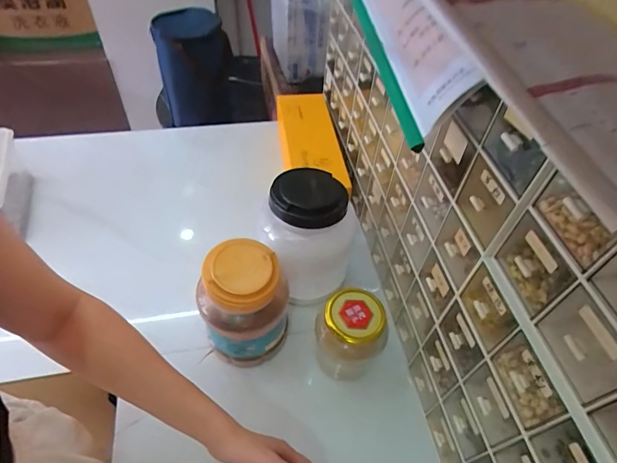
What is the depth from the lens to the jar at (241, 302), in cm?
59.3
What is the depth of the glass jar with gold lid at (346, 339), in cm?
59.4
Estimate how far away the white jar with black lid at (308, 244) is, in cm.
65.9
